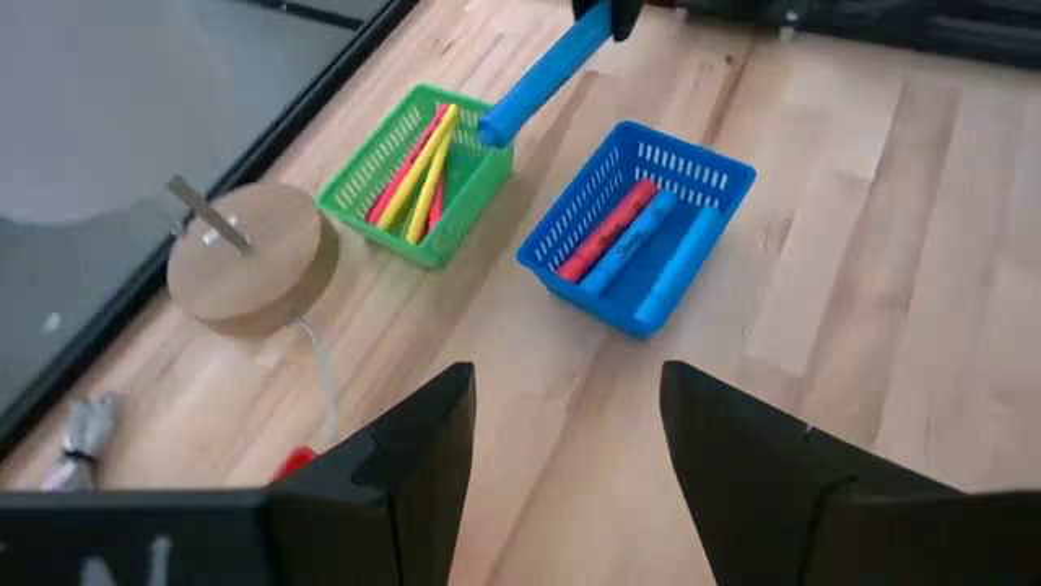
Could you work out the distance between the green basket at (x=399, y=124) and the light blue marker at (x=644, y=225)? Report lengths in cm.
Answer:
23.9 centimetres
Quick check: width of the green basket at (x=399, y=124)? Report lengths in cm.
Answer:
12.0 centimetres
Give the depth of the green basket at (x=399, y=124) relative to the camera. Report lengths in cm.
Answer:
47.6 centimetres
